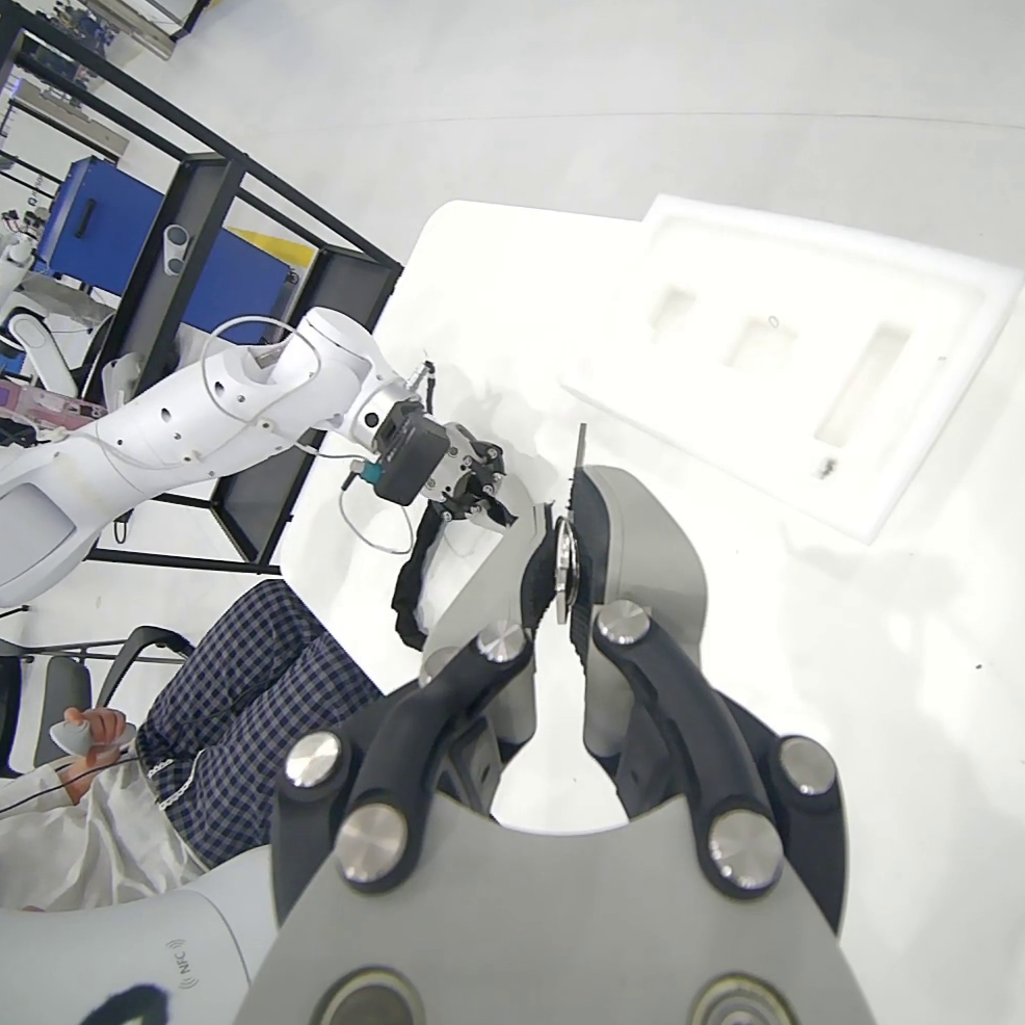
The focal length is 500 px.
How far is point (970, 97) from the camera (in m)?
0.89
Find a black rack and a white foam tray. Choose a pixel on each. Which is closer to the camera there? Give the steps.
Black rack: pixel (350, 281), depth ≈ 114.3 cm
White foam tray: pixel (804, 357), depth ≈ 38.5 cm
Compare the depths: 38.5 < 114.3
Closer: white foam tray
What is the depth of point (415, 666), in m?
0.56
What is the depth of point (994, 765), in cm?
29.9
